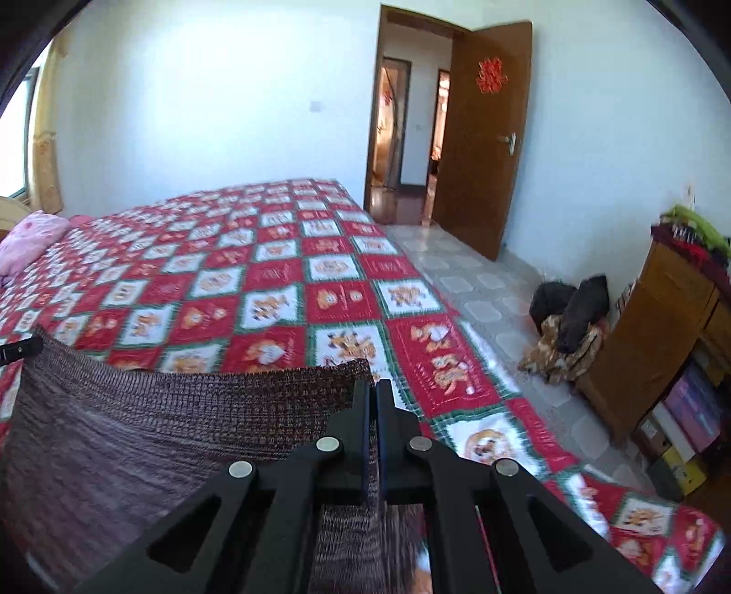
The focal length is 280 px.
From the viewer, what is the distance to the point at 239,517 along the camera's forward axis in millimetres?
47

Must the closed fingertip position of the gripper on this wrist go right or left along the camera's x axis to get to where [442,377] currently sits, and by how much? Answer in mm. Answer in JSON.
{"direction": "right", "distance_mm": 75}

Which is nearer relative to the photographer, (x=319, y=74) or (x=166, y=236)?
(x=166, y=236)

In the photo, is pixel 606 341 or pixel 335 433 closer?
pixel 335 433

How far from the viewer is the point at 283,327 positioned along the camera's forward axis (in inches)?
13.16

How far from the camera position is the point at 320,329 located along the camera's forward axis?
1.107ft

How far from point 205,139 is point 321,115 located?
0.898 m

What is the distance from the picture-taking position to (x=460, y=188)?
7.280ft

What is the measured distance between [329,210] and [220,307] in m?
0.477

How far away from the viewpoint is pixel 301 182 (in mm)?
1046

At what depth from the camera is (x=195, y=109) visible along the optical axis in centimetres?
134.2

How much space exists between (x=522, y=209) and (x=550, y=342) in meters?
1.133

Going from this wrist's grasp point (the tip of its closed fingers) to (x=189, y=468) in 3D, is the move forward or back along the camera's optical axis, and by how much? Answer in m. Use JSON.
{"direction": "forward", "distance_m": 0.026}

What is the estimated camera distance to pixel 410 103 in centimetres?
301.2

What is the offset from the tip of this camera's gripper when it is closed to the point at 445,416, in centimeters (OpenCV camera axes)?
(6.9, 5.8, 11.2)

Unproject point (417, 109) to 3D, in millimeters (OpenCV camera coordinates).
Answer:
(660, -2813, 3080)

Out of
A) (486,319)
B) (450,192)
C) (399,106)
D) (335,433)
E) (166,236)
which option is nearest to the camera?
(335,433)

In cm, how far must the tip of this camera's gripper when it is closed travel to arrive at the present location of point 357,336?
20.4

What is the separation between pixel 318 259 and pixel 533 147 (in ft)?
6.246

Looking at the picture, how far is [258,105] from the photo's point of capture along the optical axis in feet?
4.975

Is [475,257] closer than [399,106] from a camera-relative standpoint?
Yes

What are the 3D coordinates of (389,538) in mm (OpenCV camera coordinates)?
(13, 146, 140)

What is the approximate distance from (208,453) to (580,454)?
118.8cm

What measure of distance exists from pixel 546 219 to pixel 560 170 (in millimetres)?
359

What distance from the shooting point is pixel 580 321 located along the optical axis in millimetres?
991

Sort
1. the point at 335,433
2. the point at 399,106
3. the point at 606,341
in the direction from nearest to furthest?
the point at 335,433
the point at 606,341
the point at 399,106

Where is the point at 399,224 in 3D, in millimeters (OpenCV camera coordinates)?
(295, -879, 2642)
